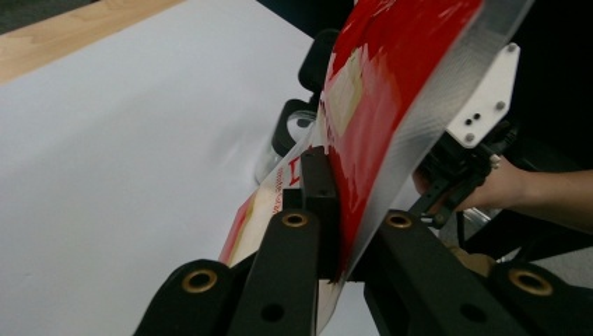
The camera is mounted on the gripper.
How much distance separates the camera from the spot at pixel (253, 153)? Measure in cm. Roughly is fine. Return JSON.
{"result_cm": 37}
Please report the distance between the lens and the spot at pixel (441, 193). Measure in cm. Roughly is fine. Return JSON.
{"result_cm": 25}
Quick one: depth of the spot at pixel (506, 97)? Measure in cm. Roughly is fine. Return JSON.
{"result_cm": 21}
